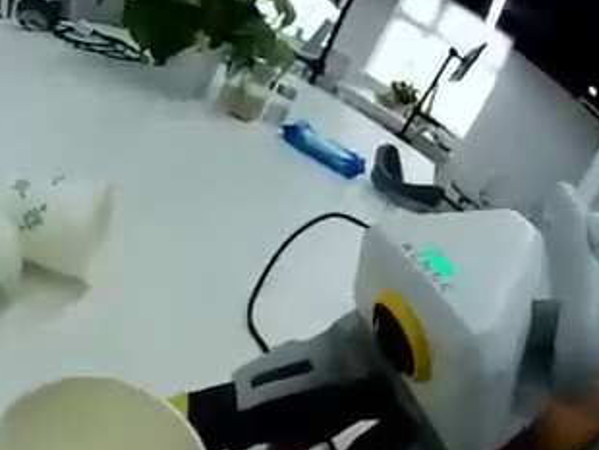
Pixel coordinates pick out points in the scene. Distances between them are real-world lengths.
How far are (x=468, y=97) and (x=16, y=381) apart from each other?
544.3cm

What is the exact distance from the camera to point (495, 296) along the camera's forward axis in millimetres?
91

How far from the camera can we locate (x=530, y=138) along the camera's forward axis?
4.564m

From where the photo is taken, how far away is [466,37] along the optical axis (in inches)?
183.87

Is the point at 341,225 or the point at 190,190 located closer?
the point at 190,190

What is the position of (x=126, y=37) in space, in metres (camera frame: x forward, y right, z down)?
(1.060, -0.475, -0.584)

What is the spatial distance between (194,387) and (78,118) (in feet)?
1.316

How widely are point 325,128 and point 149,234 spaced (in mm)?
871

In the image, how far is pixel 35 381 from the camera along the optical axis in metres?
0.175

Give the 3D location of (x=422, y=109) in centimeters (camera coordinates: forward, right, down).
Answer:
(301.2, 98.5, -90.6)

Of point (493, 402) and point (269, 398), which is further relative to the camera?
point (269, 398)

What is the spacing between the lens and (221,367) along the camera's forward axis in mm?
258

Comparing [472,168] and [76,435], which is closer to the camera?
[76,435]

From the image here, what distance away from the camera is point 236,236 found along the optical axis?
0.407 m

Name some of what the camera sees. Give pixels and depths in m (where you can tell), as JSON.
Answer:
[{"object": "black cable", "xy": [267, 271]}, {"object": "white table", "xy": [147, 230], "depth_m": 0.341}]

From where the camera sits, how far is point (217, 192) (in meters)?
0.470

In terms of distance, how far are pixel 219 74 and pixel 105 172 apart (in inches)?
23.91

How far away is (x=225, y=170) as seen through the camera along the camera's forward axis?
534 mm
